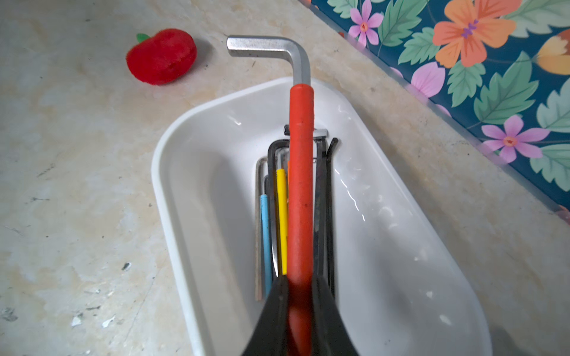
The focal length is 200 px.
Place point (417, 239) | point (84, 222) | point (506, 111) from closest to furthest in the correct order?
point (417, 239) < point (84, 222) < point (506, 111)

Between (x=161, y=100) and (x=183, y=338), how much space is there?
229 mm

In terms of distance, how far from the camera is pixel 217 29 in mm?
290

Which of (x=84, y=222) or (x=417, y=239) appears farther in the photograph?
(x=84, y=222)

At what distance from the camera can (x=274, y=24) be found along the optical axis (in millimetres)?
308

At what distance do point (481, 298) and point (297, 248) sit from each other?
9.00 inches

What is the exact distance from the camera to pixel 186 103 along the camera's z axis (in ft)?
0.78

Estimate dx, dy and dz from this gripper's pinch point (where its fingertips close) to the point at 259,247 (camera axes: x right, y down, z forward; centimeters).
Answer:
(-2.9, 1.2, 9.0)

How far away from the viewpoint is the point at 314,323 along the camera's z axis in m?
0.07

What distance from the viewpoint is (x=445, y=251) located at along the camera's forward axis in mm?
133

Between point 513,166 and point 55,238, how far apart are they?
48.9 cm

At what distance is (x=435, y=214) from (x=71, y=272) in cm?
35.2

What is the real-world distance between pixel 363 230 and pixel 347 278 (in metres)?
0.04

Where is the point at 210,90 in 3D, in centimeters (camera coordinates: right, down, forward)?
(-10.0, -9.8, 24.8)

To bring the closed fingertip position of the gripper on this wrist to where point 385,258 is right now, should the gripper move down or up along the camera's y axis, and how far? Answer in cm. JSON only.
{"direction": "down", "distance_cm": 2.2}

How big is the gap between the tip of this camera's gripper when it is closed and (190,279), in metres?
0.07

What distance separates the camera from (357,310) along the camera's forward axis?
0.17 meters

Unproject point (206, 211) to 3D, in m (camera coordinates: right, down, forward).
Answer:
(-0.080, 0.032, 0.189)

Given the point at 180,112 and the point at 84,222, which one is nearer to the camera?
the point at 84,222

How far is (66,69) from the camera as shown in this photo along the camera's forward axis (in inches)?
9.59

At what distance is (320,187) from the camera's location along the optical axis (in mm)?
205

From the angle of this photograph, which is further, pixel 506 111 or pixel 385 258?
pixel 506 111

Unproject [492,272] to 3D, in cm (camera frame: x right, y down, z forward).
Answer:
(20.3, 9.2, 20.0)

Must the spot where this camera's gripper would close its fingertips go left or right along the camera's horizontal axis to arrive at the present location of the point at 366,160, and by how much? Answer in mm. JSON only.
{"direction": "right", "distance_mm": 63}

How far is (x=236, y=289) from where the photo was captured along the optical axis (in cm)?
17.1

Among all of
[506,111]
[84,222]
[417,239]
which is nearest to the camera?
[417,239]

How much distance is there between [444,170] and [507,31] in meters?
0.14
